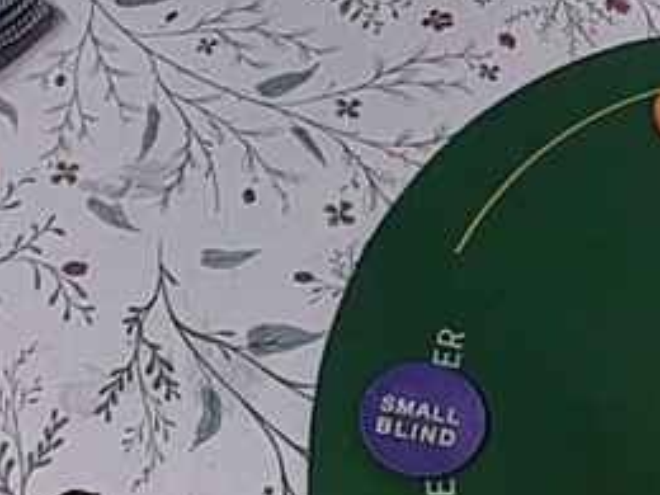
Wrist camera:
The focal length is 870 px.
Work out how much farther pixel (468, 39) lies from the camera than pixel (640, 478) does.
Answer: 0.133 m.
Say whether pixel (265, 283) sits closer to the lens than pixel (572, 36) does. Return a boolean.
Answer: True
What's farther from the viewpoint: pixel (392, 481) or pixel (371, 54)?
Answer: Pixel (371, 54).
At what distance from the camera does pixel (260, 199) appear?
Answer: 0.388 m.
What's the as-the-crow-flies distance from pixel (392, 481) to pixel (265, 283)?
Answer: 0.101 m.
